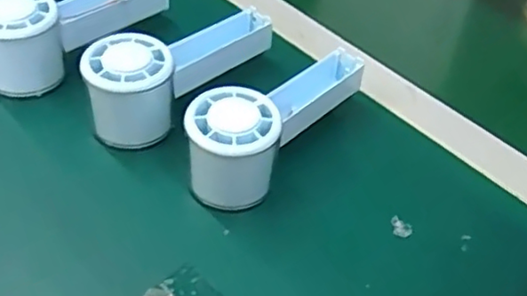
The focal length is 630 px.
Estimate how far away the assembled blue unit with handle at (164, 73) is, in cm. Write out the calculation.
Edges: (82, 79), (271, 43)
True size ≈ 13.7 cm
Apparent size = √((271 − 82)² + (79 − 43)²) = 192 px
Depth = focal length × true size ÷ apparent size = 630 × 13.7 ÷ 192 = 45.0 cm
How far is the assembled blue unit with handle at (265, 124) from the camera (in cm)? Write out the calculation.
Edges: (340, 47), (204, 205)
True size ≈ 14.0 cm
Apparent size = √((340 − 204)² + (205 − 47)²) = 208 px
Depth = focal length × true size ÷ apparent size = 630 × 14.0 ÷ 208 = 42.4 cm
